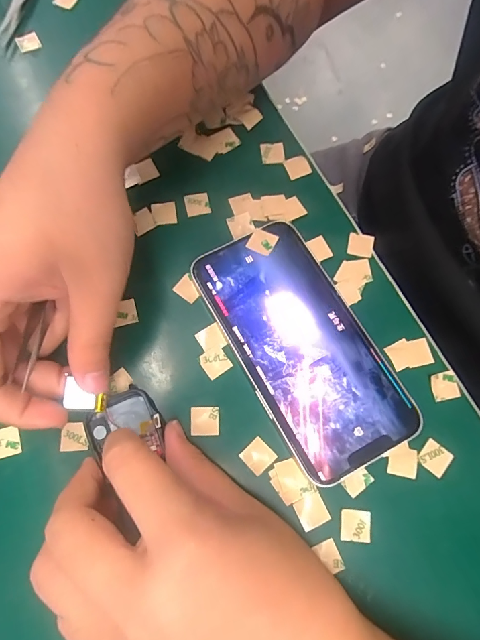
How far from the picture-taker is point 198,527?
0.416ft

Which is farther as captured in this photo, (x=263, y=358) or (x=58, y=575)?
(x=263, y=358)

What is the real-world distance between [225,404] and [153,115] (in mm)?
155

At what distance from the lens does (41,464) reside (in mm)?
196

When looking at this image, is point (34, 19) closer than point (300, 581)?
No

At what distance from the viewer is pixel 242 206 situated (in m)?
0.254

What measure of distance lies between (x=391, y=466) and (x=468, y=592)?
0.068 m

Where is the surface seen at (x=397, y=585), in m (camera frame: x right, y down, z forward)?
(0.079, 0.133, 0.192)

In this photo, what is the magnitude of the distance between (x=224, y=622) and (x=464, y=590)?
0.142 metres

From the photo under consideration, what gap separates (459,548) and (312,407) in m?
0.103

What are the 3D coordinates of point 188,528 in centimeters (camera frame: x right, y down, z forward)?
(-1.8, 7.0, 12.5)

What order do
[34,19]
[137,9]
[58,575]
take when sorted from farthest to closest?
1. [34,19]
2. [137,9]
3. [58,575]

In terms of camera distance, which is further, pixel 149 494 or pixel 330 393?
pixel 330 393

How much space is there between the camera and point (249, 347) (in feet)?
0.712

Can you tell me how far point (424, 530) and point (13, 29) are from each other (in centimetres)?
42.3

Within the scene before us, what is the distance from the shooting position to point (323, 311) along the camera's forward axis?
0.228 meters

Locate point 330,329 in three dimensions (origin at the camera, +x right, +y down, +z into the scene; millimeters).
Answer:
(50, 6, 224)

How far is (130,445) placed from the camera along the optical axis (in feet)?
0.495

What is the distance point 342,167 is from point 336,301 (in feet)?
0.989

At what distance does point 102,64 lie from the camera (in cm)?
17.6

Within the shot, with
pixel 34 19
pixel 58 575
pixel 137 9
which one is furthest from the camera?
pixel 34 19

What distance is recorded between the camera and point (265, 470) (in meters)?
0.203

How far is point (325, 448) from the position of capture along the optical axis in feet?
0.661
